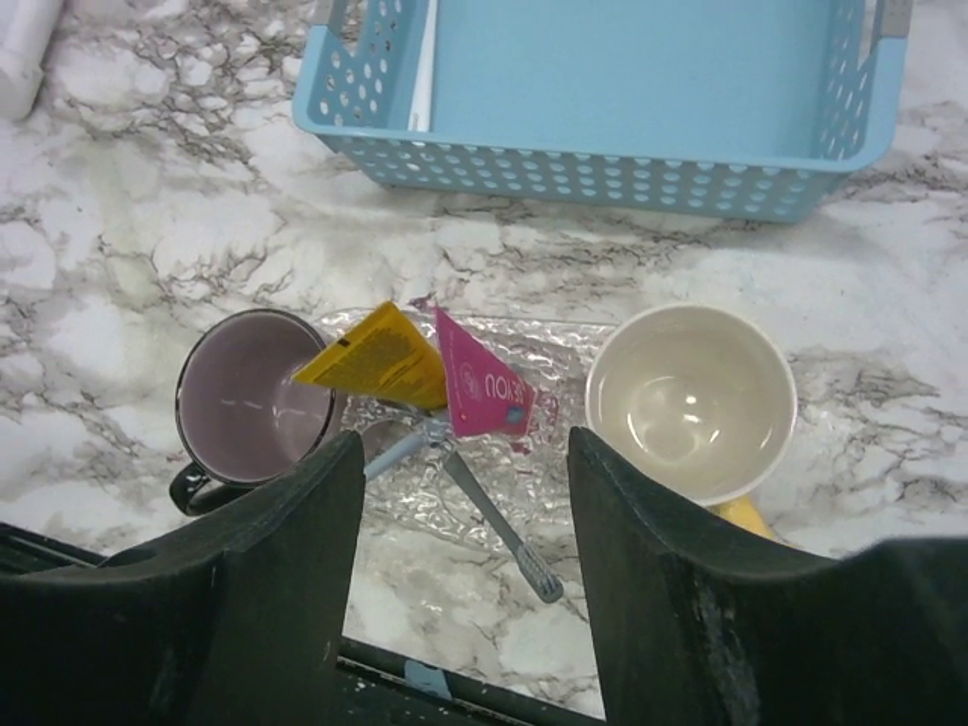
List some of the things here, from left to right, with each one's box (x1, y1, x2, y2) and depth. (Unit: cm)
dark gray mug: [169, 309, 345, 516]; 34.2 cm
blue plastic basket: [293, 0, 912, 222]; 35.0 cm
yellow packet: [293, 301, 448, 410]; 23.7 cm
clear plastic packaging: [318, 310, 611, 552]; 34.5 cm
white plastic stick: [408, 0, 439, 132]; 39.3 cm
pink packet: [436, 307, 535, 437]; 23.2 cm
white mug: [585, 304, 797, 535]; 32.4 cm

